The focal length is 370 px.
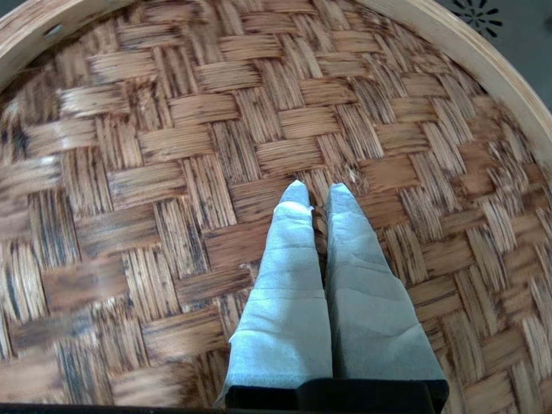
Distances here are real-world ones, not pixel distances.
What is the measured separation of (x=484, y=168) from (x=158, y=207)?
0.450 ft

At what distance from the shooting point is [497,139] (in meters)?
0.17

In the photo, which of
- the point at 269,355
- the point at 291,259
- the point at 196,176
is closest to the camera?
the point at 269,355

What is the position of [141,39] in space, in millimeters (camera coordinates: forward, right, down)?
(150, -53, -66)

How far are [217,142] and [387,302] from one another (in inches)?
3.24

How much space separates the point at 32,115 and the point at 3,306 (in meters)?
0.07

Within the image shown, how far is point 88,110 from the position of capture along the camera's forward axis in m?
0.14

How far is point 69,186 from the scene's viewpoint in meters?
0.13

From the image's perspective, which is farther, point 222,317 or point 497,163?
point 497,163

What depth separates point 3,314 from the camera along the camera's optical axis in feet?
0.38

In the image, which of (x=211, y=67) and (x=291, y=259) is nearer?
(x=291, y=259)

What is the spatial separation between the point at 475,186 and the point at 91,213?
0.15 meters

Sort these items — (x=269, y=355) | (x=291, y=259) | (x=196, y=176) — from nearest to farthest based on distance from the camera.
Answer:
1. (x=269, y=355)
2. (x=291, y=259)
3. (x=196, y=176)

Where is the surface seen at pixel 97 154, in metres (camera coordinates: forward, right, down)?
(0.132, -0.062, -0.018)

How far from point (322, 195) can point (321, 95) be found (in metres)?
0.04

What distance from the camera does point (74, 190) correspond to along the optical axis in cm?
12.7

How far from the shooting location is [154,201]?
0.13 meters

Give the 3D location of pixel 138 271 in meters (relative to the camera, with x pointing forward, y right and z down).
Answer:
(0.121, -0.044, 0.021)

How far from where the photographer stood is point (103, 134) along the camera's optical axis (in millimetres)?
134

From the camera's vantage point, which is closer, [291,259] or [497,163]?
[291,259]

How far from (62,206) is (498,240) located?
0.549ft

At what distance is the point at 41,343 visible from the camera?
0.373 feet

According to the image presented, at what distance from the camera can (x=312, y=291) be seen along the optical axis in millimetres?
92
